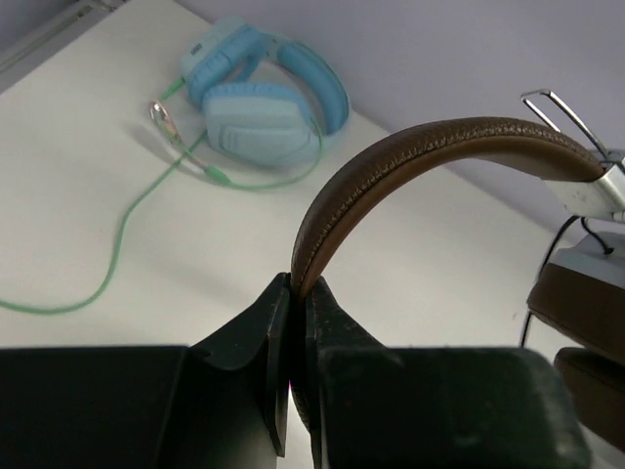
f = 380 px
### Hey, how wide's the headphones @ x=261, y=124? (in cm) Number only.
19.5

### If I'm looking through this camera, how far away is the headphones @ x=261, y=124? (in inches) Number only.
15.2

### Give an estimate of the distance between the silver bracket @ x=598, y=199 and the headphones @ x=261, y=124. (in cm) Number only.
31.0

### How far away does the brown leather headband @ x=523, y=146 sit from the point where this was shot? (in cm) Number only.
12.3

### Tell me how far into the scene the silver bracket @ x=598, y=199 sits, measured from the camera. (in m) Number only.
0.142

